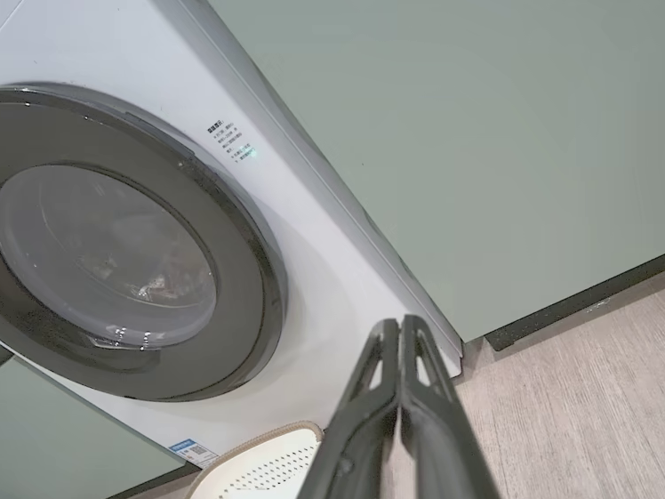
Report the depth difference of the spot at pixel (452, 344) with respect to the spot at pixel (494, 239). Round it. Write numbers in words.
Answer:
Eleven centimetres
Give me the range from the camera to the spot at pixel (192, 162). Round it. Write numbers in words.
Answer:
Fifty centimetres
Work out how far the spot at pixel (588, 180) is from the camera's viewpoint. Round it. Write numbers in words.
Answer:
Forty-nine centimetres
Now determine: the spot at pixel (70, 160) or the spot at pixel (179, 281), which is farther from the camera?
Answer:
The spot at pixel (179, 281)
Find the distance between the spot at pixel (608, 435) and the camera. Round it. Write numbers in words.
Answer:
Forty-eight centimetres
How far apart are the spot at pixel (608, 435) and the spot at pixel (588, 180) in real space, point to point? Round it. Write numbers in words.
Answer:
Thirty-two centimetres
